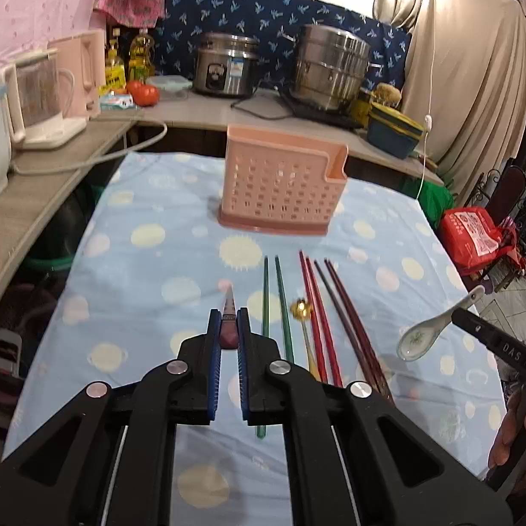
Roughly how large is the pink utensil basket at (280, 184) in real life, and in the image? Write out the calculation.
Physical size ≈ 15.8 cm
Edges: (278, 234), (289, 133)
Apparent size = sqrt((289 - 278)^2 + (234 - 133)^2) = 102 px
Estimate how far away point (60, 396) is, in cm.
19.8
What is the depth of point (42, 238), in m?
0.51
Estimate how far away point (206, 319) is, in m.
0.29
